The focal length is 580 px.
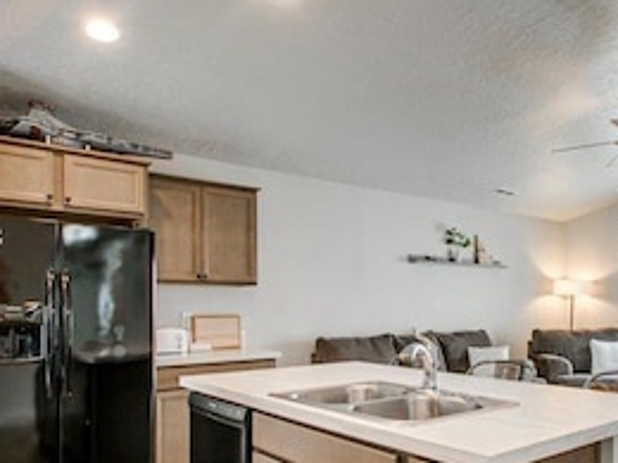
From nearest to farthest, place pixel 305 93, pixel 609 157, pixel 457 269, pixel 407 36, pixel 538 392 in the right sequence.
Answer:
pixel 538 392 < pixel 407 36 < pixel 305 93 < pixel 609 157 < pixel 457 269

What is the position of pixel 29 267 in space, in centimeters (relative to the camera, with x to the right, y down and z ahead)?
(-140, 23, 339)

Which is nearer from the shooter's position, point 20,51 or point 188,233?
point 20,51

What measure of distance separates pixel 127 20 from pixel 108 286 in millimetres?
1405

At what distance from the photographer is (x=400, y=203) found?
20.3ft

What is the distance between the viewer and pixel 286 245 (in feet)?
17.6

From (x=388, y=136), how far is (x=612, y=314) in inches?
167

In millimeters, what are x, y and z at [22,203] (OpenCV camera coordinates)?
(-1521, -113, 3656)

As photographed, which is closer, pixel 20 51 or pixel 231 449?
pixel 231 449

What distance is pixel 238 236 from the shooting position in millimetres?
4817

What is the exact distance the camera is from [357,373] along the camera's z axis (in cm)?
284

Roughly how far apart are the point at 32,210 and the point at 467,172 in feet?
12.0

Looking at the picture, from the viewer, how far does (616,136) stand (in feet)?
15.7

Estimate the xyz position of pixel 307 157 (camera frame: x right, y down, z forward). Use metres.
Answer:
(0.06, -0.58, 5.10)

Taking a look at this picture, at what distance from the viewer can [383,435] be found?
4.94ft

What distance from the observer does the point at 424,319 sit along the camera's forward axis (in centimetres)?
626

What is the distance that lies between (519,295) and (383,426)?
6.18 metres

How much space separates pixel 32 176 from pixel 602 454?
10.9 ft

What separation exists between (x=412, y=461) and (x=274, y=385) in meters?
1.12

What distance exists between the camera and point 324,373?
9.28 ft

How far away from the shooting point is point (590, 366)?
6.08 metres

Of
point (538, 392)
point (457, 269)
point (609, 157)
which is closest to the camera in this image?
point (538, 392)

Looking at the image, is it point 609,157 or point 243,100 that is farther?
point 609,157
